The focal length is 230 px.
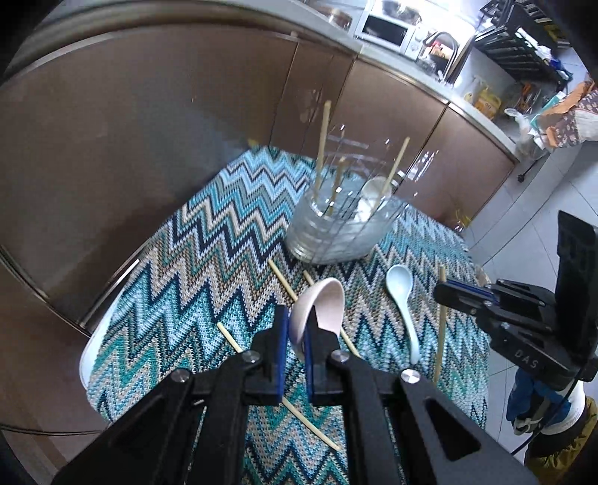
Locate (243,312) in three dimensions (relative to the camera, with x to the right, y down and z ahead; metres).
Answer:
(-0.058, 0.069, 0.247)

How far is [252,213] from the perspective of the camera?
343 mm

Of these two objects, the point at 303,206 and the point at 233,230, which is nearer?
the point at 303,206

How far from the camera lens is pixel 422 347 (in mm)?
274

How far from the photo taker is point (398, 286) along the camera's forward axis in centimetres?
31.7

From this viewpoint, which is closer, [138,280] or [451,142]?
[138,280]

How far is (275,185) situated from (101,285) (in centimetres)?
33.3

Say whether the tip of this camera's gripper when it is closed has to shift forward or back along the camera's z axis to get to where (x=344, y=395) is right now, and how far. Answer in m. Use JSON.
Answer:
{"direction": "back", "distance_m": 0.064}

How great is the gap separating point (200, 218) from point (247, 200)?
0.084 metres

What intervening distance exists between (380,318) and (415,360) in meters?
0.081

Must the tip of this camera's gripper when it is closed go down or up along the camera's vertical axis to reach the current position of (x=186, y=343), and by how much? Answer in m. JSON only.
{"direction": "down", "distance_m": 0.061}

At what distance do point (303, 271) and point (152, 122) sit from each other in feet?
0.880

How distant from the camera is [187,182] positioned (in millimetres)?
325

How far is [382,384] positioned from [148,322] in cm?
23.6

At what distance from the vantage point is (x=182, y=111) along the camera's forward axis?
0.224m

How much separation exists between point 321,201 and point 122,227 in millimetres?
251

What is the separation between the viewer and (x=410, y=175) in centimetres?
97.7

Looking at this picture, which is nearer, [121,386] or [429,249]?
[121,386]

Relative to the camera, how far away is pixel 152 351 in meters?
0.188

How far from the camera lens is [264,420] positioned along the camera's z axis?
180mm

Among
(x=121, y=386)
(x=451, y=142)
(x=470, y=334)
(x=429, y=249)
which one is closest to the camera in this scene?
(x=121, y=386)

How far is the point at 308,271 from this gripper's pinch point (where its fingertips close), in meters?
0.177

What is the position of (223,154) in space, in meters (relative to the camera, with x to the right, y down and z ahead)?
(-0.130, -0.176, 0.376)

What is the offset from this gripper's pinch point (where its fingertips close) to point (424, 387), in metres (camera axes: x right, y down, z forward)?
(0.043, 0.011, -0.072)

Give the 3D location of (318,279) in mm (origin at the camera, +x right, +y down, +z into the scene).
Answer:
(30, 38, 301)

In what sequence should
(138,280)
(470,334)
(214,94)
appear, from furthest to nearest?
(470,334) → (214,94) → (138,280)

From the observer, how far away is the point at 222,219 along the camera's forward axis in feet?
1.047
